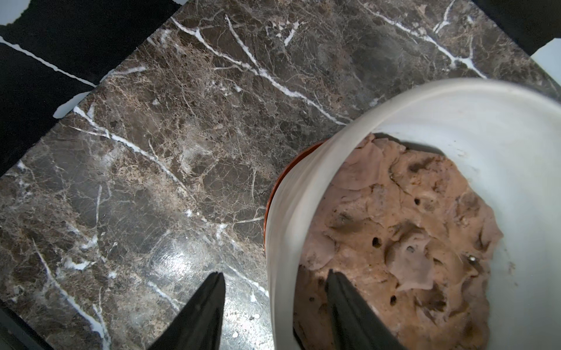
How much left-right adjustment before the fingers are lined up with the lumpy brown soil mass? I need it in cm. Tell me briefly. Best guess: 9.7 cm to the right.
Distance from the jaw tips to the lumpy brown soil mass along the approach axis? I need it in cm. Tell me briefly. The lumpy brown soil mass: 5.1 cm.
